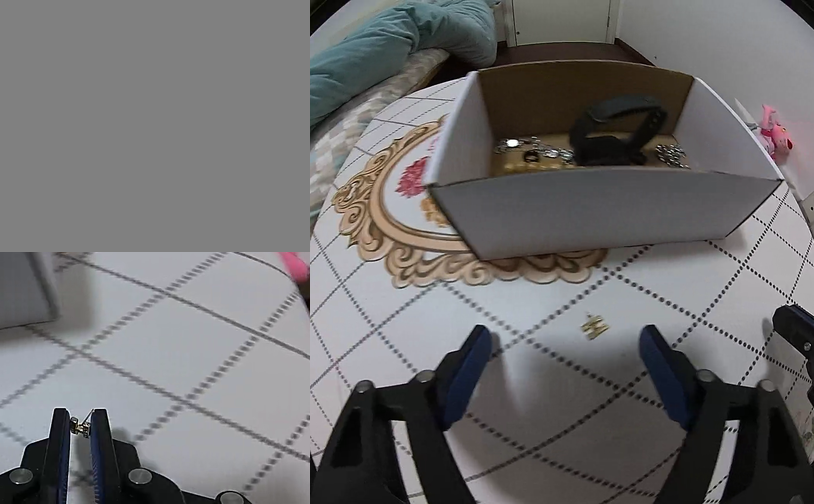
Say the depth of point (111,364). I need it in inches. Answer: 6.2 inches
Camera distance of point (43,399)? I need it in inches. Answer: 5.8 inches
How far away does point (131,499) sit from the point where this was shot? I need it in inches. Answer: 2.8 inches
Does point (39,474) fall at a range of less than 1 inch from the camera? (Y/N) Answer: N
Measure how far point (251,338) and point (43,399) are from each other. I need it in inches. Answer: 4.8 inches
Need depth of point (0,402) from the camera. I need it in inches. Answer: 5.7 inches
